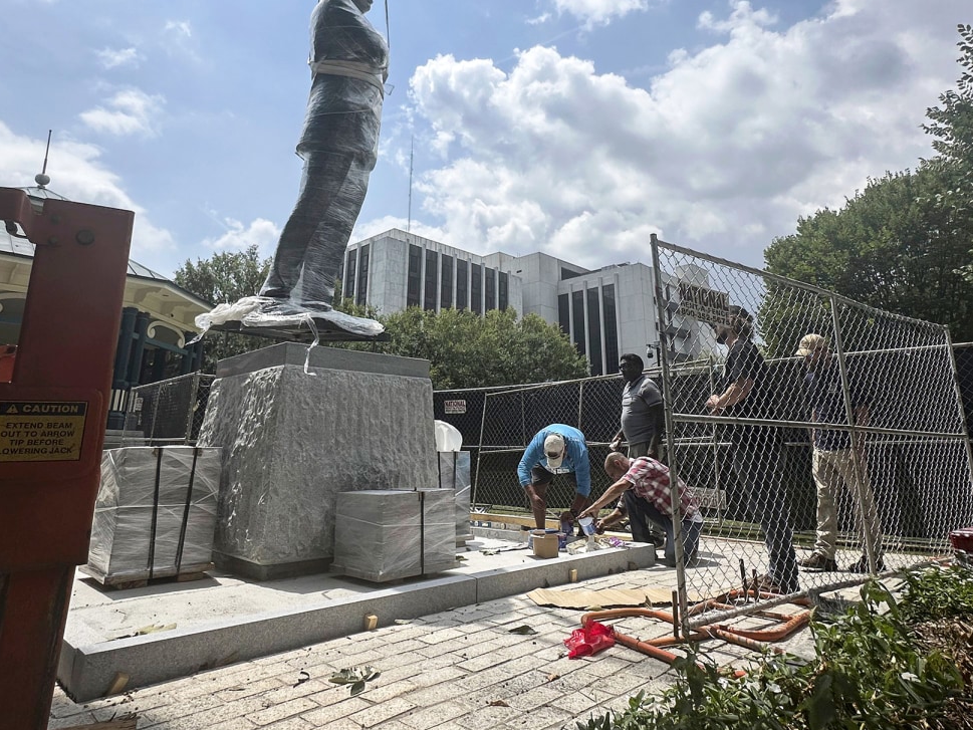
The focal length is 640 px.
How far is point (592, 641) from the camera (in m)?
3.559
